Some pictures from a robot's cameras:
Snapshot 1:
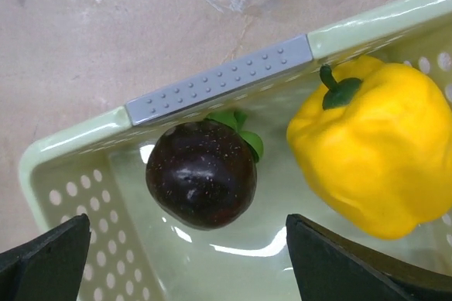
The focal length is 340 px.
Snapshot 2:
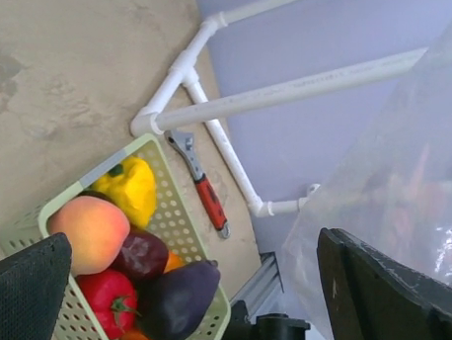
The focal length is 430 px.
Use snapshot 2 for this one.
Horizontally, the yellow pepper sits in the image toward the left.
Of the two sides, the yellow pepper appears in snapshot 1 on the right.
